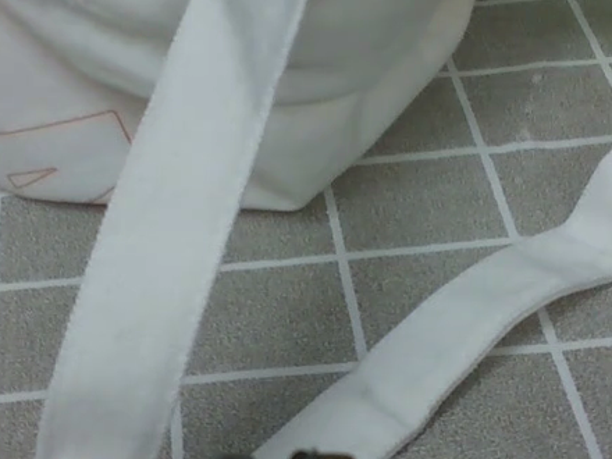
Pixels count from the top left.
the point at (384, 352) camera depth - 30.9 centimeters.
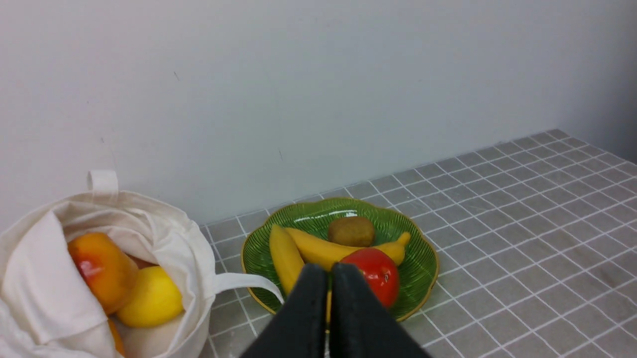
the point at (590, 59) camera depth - 91.1 centimeters.
